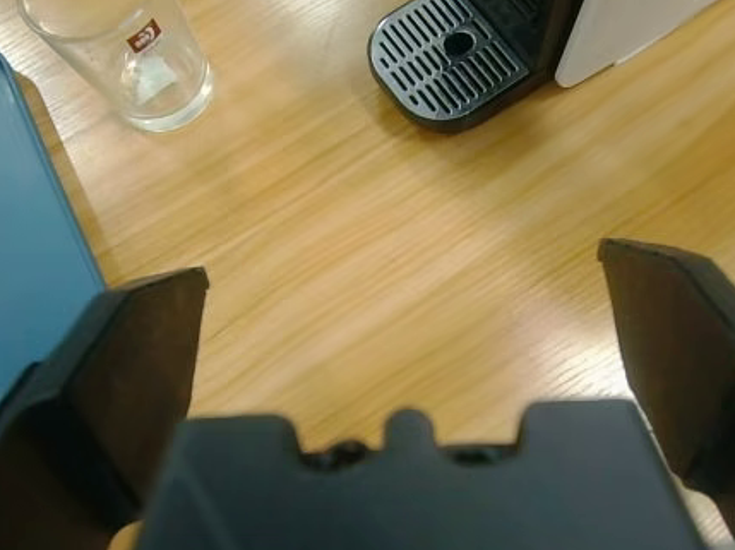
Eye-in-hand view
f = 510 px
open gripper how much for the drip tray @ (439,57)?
approx. 7.3 centimetres
